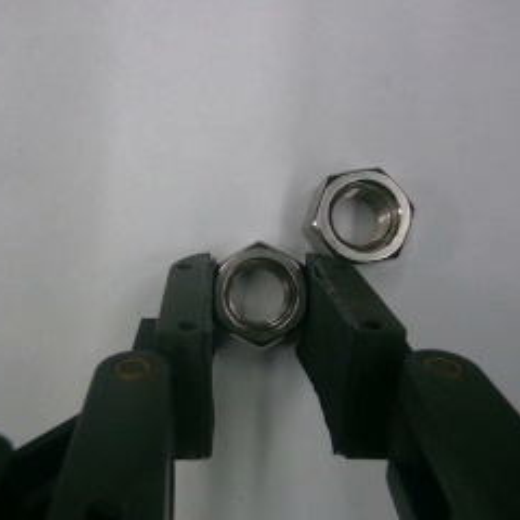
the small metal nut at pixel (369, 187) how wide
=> 2.1 cm.
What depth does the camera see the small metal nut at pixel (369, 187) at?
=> 10.5 cm.
